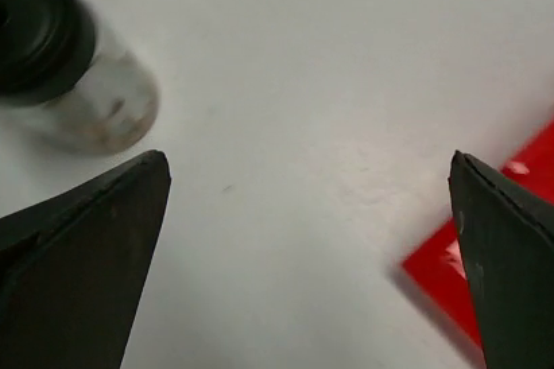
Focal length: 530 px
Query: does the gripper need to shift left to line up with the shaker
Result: Yes.
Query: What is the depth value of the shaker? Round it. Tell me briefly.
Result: Somewhere near 21 centimeters.
